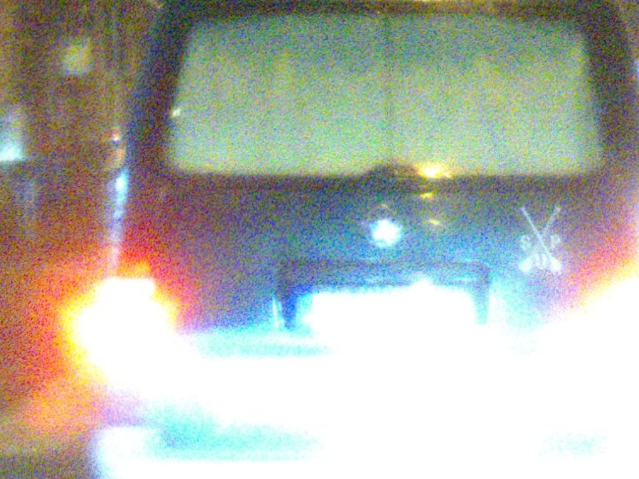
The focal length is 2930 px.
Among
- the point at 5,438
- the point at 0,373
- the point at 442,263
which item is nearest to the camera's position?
the point at 442,263

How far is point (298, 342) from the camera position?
8.74 meters

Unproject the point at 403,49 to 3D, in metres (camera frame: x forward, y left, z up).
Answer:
(8.79, -0.25, 0.57)

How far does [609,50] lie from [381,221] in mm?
871

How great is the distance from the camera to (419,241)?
8.71 metres

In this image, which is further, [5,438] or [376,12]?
[5,438]

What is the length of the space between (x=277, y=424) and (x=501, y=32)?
1352 mm

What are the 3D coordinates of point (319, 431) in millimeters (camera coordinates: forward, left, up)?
(8727, 2, -566)

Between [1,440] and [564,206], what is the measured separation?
17.8 ft

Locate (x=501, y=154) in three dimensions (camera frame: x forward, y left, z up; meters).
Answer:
(8.73, -0.55, 0.25)

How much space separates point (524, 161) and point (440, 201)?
0.28m

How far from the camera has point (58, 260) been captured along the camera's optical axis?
902 centimetres

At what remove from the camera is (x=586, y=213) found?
28.7 ft

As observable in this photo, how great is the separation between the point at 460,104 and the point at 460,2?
12.3 inches

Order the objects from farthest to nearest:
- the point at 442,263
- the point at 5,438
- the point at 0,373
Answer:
the point at 0,373
the point at 5,438
the point at 442,263

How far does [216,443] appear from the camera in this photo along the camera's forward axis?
28.6 feet

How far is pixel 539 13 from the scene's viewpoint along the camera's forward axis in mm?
8833

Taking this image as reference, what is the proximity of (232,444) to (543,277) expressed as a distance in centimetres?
105

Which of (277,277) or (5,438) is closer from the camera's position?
(277,277)

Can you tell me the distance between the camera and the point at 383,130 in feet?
28.8

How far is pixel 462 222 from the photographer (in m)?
8.69

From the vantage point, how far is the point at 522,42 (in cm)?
886

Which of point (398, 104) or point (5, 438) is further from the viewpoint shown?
point (5, 438)
